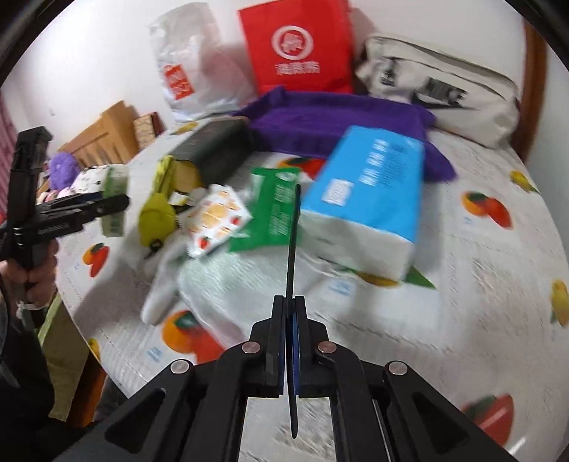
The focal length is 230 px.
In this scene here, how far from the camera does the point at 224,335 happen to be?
0.534ft

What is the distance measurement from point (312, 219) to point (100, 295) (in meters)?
0.275

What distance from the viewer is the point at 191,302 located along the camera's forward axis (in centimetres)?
17.1

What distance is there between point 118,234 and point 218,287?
0.152 meters

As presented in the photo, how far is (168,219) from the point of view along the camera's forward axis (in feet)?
0.629

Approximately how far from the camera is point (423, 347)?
0.129 meters

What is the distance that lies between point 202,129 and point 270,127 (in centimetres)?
10.2

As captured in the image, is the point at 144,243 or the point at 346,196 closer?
the point at 346,196

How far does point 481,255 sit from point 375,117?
0.317 meters

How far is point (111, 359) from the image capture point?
0.154 meters

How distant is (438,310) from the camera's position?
14.5 cm

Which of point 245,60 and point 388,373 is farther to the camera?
point 245,60

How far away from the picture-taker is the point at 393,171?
0.172m

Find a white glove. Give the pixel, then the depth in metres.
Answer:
[162, 284], 0.185 metres

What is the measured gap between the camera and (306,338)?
0.265 feet

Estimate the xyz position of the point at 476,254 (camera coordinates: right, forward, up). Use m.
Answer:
(0.193, 0.167, -0.020)

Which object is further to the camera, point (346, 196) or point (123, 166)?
point (123, 166)

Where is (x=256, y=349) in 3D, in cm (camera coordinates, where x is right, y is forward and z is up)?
(-1.0, 7.3, -4.2)
